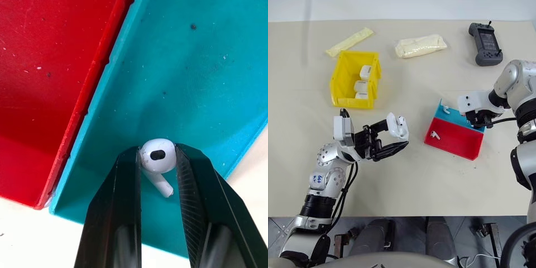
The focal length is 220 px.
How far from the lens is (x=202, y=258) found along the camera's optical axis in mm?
63

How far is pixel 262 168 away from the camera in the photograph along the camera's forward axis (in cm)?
12.2

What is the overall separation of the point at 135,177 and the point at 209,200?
2.4 cm

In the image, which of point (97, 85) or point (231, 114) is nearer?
point (97, 85)

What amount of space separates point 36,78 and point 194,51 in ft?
0.23

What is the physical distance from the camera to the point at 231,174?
0.12 meters

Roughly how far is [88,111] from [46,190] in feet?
0.11

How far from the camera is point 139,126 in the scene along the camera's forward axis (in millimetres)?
105

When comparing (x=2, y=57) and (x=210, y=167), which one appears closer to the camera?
(x=210, y=167)

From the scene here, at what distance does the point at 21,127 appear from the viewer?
10.6 centimetres

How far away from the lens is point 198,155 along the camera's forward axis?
81 millimetres

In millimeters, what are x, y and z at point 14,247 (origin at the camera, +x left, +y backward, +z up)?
(70, -131, -66)

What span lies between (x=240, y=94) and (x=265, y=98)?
0.045 ft

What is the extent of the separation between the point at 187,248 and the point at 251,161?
7.0cm

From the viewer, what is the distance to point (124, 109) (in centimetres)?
10.2

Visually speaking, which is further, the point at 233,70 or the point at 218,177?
the point at 233,70

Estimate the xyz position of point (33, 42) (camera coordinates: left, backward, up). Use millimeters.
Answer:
(43, -95, 39)

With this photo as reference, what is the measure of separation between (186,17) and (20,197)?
3.84 inches

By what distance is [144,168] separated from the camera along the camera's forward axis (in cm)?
9.6

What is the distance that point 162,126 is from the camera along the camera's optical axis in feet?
0.35

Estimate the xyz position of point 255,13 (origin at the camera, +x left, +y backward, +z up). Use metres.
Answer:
(-0.052, -0.091, 0.052)
